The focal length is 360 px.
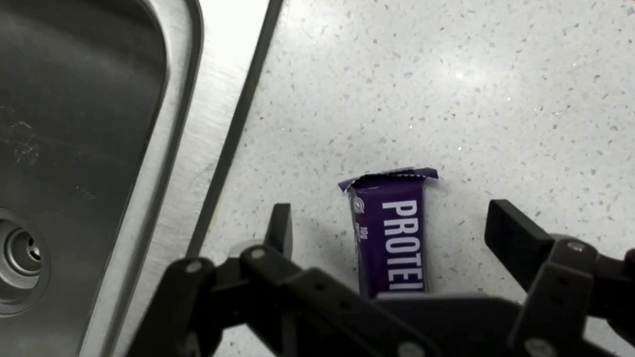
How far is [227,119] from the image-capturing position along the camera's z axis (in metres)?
0.198

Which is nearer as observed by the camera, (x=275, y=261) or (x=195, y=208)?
(x=275, y=261)

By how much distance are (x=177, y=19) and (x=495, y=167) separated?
0.625ft

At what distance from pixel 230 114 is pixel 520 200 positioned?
0.535ft

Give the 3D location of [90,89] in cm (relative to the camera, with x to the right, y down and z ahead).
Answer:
(-21.5, -7.9, 33.7)

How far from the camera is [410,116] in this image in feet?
0.637

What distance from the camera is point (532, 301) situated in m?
0.083

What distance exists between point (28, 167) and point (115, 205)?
9.6cm

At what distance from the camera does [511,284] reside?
0.200 meters

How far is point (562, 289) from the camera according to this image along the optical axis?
3.42 inches

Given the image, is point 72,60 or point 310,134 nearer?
point 310,134

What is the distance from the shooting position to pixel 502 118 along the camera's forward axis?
190 millimetres

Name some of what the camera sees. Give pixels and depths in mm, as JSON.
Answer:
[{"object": "steel sink", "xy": [221, 89], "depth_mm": 197}, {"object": "purple chocolate bar", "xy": [392, 233], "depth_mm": 183}]

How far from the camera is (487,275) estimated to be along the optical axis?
0.657 ft

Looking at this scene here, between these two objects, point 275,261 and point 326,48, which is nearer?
point 275,261

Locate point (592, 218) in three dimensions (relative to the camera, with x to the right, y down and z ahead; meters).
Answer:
(0.144, 0.024, 0.193)

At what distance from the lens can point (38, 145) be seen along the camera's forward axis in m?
0.350

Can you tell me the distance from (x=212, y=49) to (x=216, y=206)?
8.6cm
